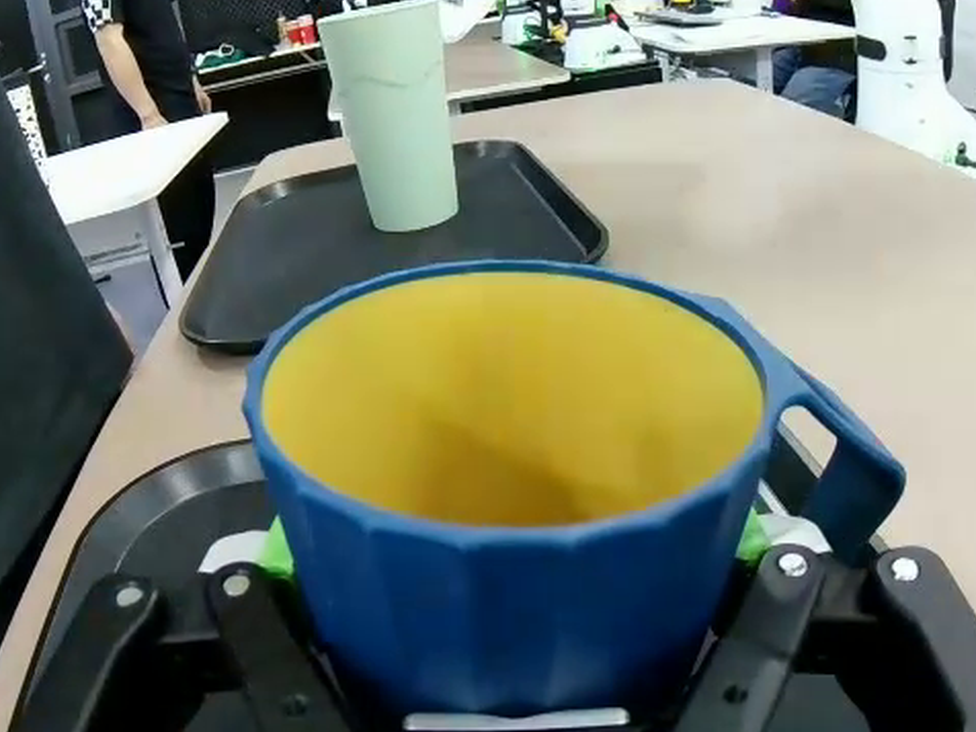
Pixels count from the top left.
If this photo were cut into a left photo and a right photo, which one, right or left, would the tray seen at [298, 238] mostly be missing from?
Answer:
right
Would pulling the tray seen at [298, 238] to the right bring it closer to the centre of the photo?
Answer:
yes
